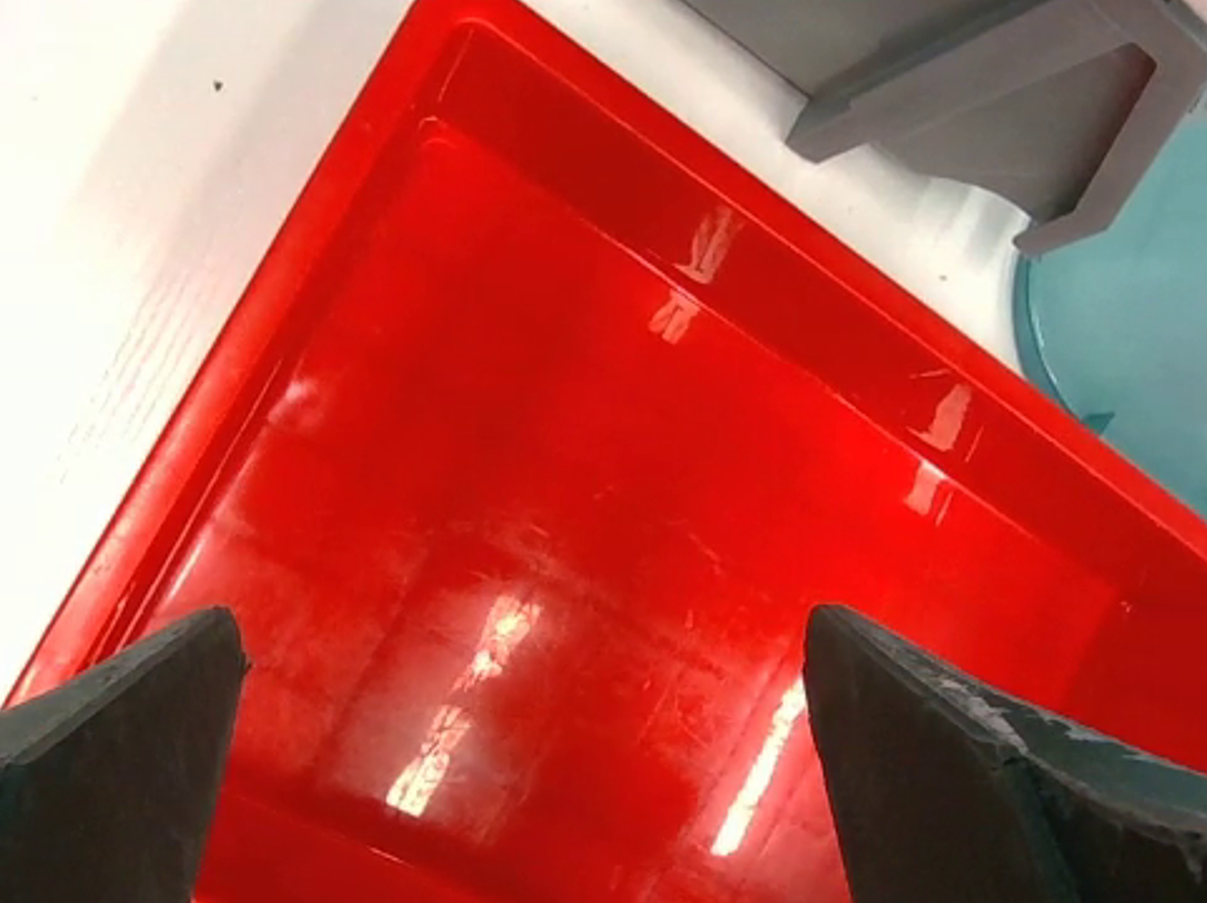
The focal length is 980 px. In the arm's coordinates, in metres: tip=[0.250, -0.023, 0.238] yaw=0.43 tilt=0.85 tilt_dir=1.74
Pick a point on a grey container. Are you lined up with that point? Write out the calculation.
Grey container: at (994, 41)
Spot straight below the gripper: (352, 517)
Gap right in the picture ≈ 0.178 m
Gap up in the picture ≈ 0.146 m
Picture right, in the arm's axes = (cos(yaw), sin(yaw)) = (cos(0.43), sin(0.43)) = (0.909, 0.417)
Picture up, in the arm's axes = (-sin(yaw), cos(yaw)) = (-0.417, 0.909)
Move = gap right * picture right + gap up * picture up = 0.178 * (0.909, 0.417) + 0.146 * (-0.417, 0.909) = (0.101, 0.207) m
New position = tip + move = (0.250, -0.023) + (0.101, 0.207) = (0.351, 0.184) m
Distance to move = sqrt(0.101^2 + 0.207^2) = 0.230 m
Lined up (within 0.02 m)? 0.230 >= 0.02, so no
